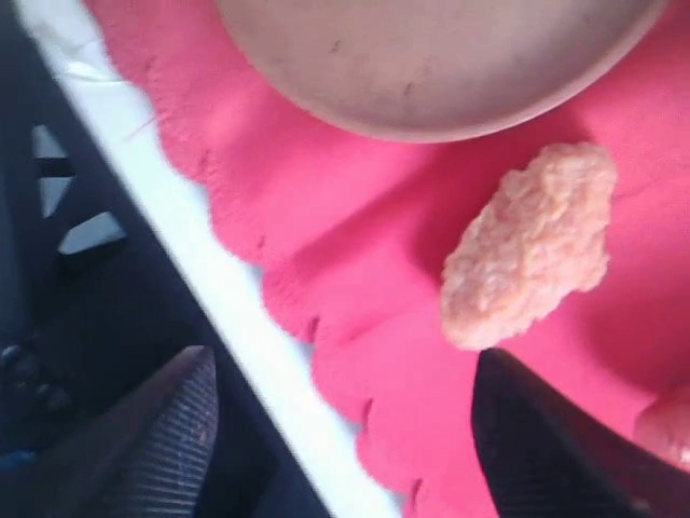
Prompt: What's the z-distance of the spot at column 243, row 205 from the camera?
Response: 7.9 in

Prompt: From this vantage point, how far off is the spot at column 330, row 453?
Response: 8.7 in

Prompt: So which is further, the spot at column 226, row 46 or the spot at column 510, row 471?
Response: the spot at column 226, row 46

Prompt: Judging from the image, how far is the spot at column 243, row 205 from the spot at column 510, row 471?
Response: 5.3 in

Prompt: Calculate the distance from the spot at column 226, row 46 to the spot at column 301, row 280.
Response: 3.5 in

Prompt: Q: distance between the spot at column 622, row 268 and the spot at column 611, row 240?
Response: 0.4 in

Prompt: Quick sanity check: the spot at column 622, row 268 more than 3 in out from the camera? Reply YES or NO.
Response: YES

